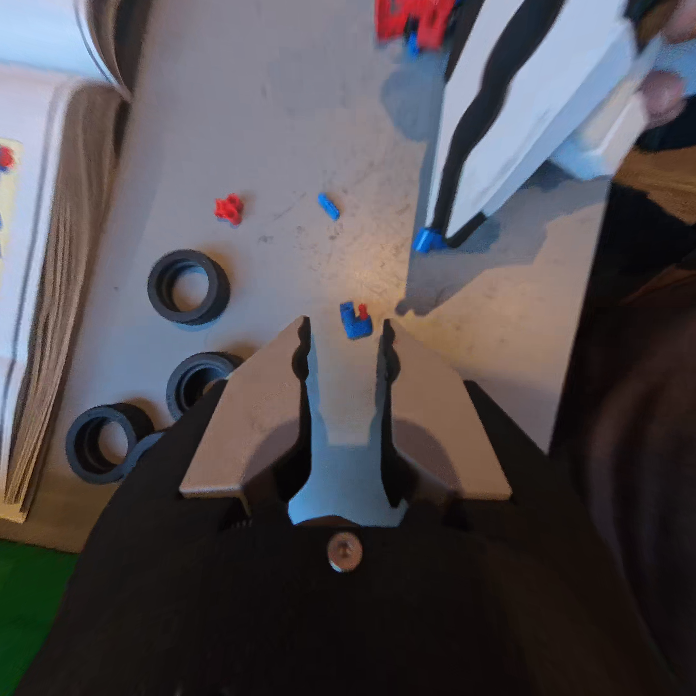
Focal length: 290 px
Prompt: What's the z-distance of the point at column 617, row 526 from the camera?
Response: Depth: 0.15 m.

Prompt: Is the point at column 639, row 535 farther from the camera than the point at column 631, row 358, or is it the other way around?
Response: The point at column 631, row 358 is farther.

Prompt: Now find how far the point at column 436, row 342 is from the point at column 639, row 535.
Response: It's about 0.13 m.

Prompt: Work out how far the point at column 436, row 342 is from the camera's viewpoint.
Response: The depth is 0.17 m.

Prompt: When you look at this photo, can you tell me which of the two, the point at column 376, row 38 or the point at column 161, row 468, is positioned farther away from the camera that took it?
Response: The point at column 376, row 38 is deeper.

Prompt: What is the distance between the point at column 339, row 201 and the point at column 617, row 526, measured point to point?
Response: 0.23 m

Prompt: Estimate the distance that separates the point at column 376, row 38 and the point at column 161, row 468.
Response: Somewhere around 0.25 m.

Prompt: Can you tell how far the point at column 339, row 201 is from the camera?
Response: Its depth is about 0.18 m.

